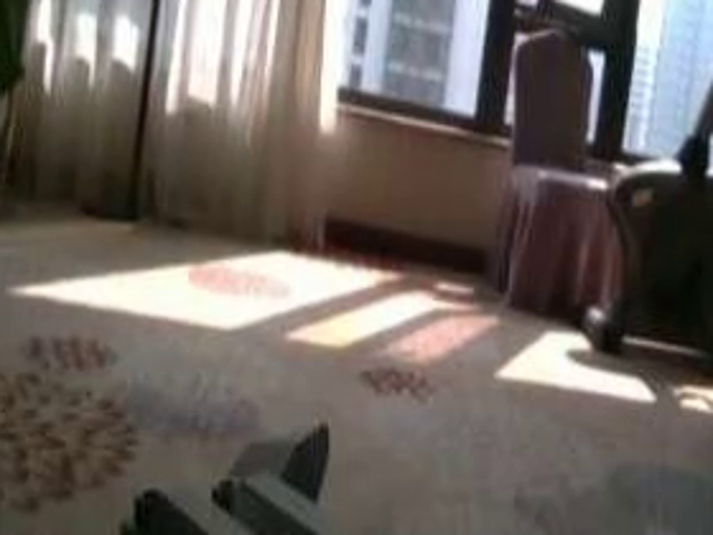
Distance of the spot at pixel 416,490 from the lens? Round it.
166 cm
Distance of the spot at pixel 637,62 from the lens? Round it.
383 cm
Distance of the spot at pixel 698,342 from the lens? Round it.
299 cm
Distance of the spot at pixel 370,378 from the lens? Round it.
222 cm
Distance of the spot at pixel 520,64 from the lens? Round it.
363 cm
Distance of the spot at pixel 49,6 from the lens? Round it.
356 cm
